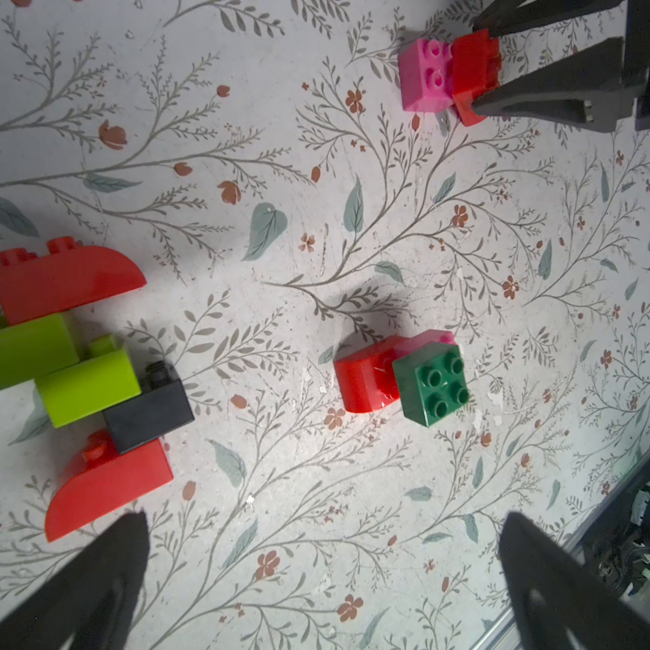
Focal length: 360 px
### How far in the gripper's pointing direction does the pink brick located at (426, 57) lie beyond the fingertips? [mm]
Roughly 205 millimetres ahead of the tips.

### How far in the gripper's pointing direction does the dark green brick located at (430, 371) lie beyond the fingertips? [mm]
Roughly 89 millimetres ahead of the tips.

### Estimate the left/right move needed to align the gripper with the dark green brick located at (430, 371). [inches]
It comes to 2.2 inches right.

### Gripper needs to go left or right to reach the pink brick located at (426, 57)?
I'd say right.

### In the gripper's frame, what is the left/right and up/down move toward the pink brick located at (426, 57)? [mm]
It's 66 millimetres right and 124 millimetres up.

